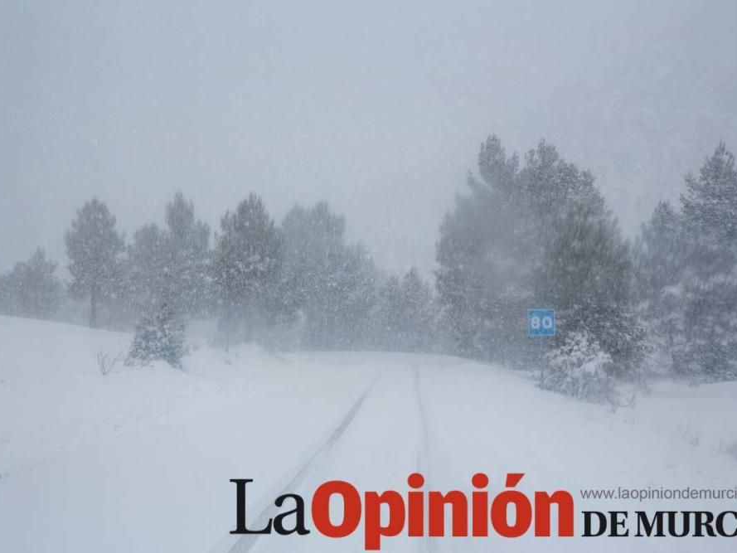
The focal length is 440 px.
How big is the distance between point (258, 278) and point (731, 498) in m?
35.8

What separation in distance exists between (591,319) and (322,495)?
812 inches

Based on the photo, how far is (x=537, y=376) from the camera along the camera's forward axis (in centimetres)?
2650

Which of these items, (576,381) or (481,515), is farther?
(576,381)

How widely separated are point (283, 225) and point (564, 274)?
1441 inches

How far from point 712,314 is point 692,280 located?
8.38 ft

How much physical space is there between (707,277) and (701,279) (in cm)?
35

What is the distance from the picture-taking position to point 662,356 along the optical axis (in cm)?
3212

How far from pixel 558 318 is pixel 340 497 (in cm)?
2022

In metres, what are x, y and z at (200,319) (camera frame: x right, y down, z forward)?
(-21.89, 5.61, 56.93)

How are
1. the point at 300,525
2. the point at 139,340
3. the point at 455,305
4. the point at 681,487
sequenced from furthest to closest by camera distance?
the point at 455,305 → the point at 139,340 → the point at 681,487 → the point at 300,525

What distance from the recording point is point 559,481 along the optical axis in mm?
6635

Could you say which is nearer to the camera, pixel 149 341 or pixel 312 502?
pixel 312 502

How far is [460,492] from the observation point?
595cm

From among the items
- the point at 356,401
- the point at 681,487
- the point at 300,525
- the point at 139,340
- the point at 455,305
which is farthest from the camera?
the point at 455,305

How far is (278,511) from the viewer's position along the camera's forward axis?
5.20 m

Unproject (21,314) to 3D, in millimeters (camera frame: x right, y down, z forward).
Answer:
(-59708, 6569, 75022)

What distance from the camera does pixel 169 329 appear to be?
20556 millimetres

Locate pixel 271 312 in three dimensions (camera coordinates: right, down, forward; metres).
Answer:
(-9.42, 3.54, 42.51)

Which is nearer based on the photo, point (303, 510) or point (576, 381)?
point (303, 510)

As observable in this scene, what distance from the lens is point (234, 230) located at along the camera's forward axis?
127 ft

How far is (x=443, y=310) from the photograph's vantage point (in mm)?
39312

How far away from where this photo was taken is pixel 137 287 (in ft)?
194
